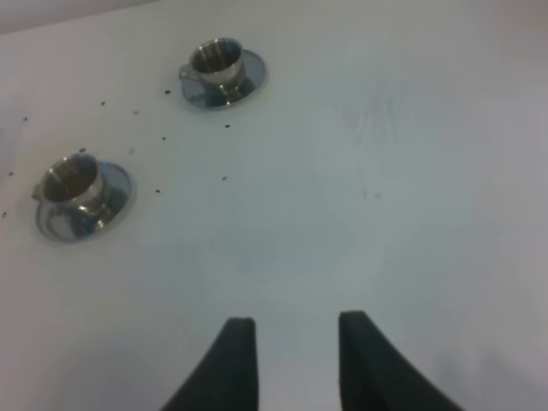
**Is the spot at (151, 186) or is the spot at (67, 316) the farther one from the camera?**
The spot at (151, 186)

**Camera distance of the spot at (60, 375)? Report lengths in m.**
0.359 m

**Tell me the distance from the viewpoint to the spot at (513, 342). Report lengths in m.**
0.312 m

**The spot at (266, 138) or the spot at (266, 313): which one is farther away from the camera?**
The spot at (266, 138)

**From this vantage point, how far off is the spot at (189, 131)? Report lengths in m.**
0.493 m

